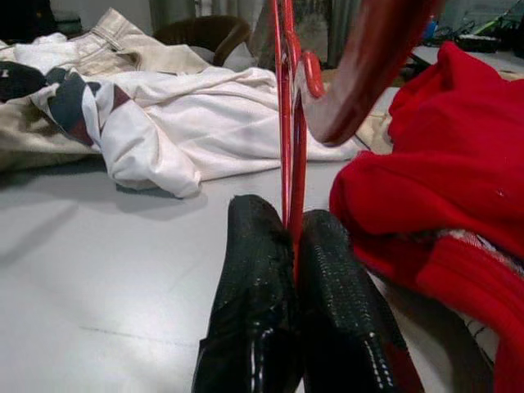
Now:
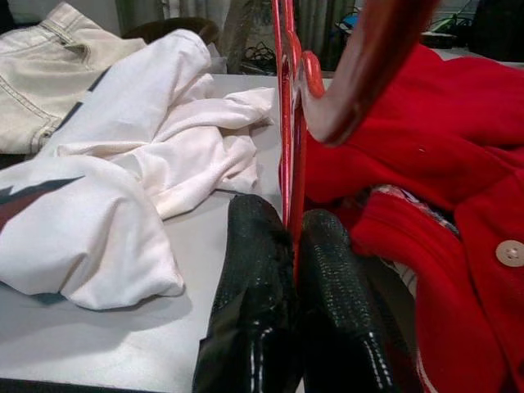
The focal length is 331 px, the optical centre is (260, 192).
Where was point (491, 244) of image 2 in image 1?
out of view
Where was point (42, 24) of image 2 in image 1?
[93, 31]
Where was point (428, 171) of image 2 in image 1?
[508, 219]
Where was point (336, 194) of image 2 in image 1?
[397, 229]
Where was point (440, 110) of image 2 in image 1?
[512, 144]
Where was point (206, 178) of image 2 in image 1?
hidden
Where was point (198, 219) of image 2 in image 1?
hidden
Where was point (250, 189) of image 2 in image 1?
hidden
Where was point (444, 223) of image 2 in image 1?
out of view
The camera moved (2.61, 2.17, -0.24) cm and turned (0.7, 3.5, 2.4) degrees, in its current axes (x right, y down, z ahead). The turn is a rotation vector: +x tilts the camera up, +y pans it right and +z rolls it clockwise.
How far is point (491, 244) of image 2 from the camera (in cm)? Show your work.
In image 1: out of view, so can't triangulate
Depth ≈ 14.3 cm
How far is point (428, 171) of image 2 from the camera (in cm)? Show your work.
In image 1: (508, 219)
Lens distortion: small
Corrected for the turn = (508, 219) rotated by (-0.7, -3.5, -2.4) degrees = (479, 212)
Shift in x = 479 − 428 = 51 px
Pixels from centre = 479 − 260 = 219 px
Depth = (focal length × move right − pixels from centre × move ahead) / shift = (331 × 2.61 − 219 × (-0.24)) / 51 = (863.91 − (-52.56)) / 51 = 916.47 / 51 = 18.0 cm
